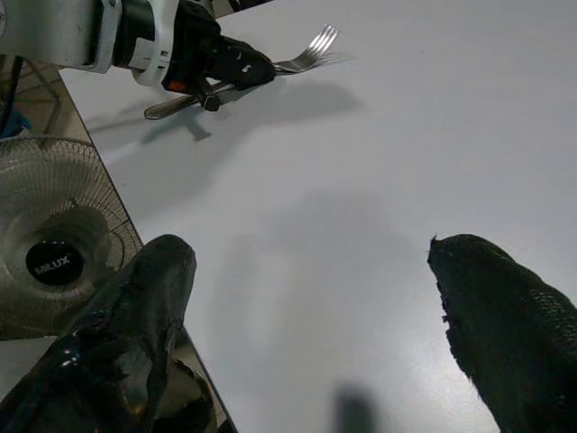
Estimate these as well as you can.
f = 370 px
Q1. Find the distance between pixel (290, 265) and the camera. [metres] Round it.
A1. That's 0.22m.

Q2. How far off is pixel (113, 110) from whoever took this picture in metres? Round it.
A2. Estimated at 0.34m.

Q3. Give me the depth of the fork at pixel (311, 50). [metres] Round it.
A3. The fork at pixel (311, 50) sits about 0.37m away.

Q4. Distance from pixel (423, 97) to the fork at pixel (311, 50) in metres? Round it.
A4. Estimated: 0.13m.

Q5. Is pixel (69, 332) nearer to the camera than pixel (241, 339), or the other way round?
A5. Pixel (69, 332) sits closer.

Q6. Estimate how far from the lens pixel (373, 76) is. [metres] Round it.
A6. It's roughly 0.34m from the lens.

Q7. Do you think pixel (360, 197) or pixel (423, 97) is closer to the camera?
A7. Pixel (360, 197).

